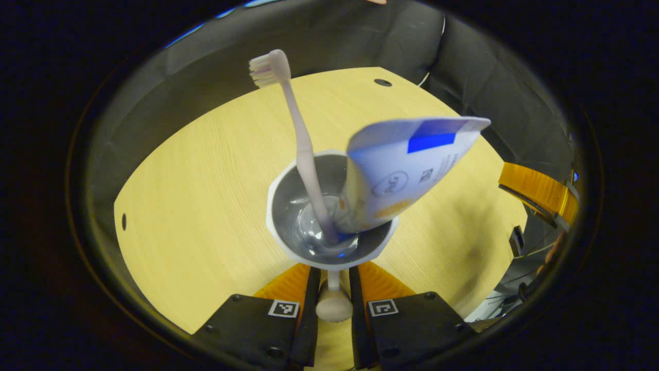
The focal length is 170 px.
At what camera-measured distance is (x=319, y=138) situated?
0.246 meters

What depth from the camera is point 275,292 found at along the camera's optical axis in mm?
81

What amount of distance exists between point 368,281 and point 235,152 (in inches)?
10.50

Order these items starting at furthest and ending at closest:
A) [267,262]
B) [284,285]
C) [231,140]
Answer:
[231,140], [267,262], [284,285]

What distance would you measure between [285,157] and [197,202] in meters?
0.165

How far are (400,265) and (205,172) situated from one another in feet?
1.091

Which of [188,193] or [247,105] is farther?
[247,105]

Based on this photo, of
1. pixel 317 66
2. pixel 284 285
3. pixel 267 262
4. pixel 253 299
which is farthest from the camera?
pixel 317 66

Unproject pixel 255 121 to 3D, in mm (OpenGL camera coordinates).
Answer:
(-138, 143, -260)

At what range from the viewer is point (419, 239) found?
190 millimetres

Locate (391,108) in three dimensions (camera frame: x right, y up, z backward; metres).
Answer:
(0.128, 0.192, -0.291)

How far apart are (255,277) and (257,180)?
0.488ft

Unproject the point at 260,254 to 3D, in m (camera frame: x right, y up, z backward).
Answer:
(-0.085, -0.091, -0.175)

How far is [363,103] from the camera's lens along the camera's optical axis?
29.1 cm

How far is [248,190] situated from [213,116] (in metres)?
0.261

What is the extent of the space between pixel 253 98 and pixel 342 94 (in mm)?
204

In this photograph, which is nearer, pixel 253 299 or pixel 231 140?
pixel 253 299

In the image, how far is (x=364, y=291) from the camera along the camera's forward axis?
8.1cm

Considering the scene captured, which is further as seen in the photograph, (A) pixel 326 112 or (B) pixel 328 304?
(A) pixel 326 112

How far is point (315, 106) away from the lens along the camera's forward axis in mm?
281

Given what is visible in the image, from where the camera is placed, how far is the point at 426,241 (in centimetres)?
18.8

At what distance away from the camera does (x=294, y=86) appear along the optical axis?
0.318 meters

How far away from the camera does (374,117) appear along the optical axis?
0.902ft
